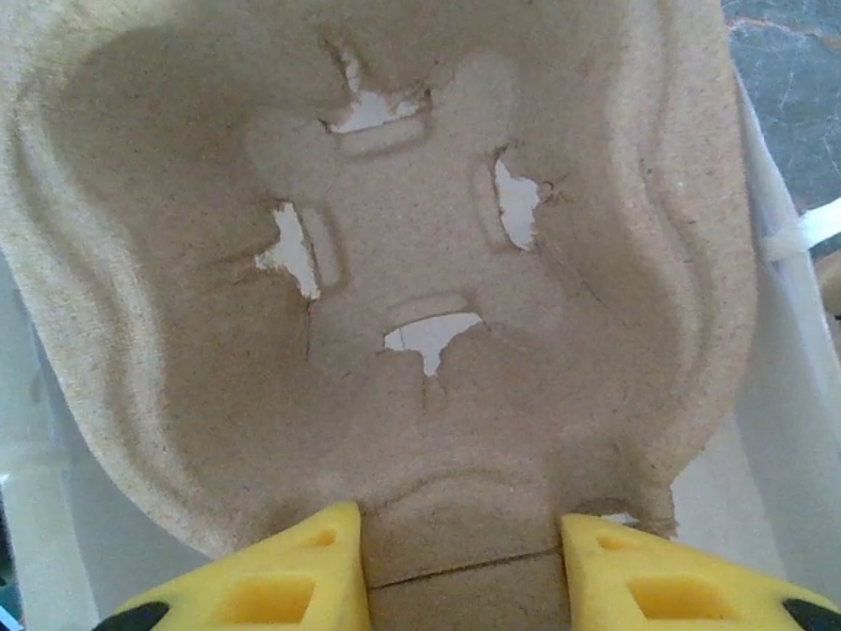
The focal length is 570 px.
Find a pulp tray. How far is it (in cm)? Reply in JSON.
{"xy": [408, 227], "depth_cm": 11.9}
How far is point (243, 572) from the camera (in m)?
0.07
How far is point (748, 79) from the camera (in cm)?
33.3
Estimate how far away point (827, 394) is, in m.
0.26
